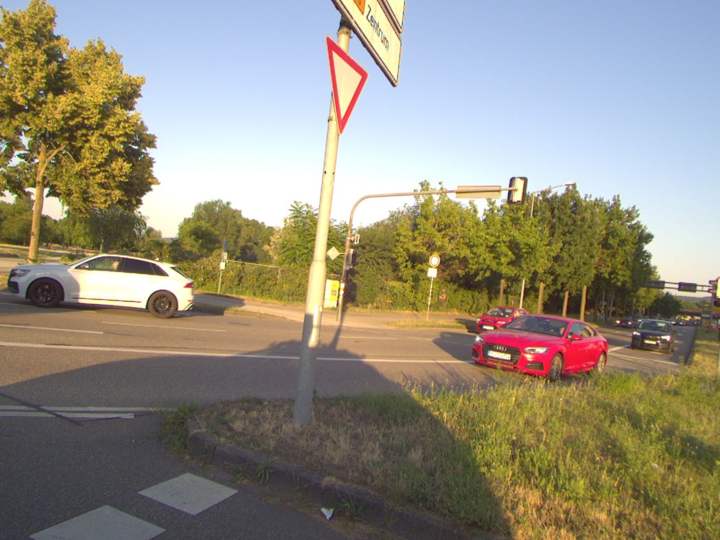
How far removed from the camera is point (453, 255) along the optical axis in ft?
114

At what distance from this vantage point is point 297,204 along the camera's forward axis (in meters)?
32.6

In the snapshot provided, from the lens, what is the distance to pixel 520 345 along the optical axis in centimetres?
1138

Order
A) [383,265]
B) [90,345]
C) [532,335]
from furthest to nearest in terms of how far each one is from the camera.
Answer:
[383,265], [532,335], [90,345]

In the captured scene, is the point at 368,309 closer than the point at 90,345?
No

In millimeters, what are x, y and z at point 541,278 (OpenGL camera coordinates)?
(14388, -654, -42171)

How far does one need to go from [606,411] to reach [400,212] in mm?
31188

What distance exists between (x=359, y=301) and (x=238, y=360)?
24021 mm

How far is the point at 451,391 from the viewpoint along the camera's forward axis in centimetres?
849

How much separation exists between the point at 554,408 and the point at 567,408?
470 mm

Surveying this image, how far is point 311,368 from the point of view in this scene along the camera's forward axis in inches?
363

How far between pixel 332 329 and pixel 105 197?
9.93m

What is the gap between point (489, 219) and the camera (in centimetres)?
3417

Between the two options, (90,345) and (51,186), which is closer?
(90,345)

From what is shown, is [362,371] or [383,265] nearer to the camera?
[362,371]

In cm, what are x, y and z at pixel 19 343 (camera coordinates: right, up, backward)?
(-545, -113, -801)

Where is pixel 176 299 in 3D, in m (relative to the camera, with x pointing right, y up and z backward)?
(-5.42, -0.85, -15.07)

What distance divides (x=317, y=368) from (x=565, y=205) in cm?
3592

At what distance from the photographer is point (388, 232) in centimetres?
3587

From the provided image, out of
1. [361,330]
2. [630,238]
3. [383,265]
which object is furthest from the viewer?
[630,238]

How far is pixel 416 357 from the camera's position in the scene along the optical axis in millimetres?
13159

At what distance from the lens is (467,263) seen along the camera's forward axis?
130ft

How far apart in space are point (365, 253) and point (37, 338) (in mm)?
24752
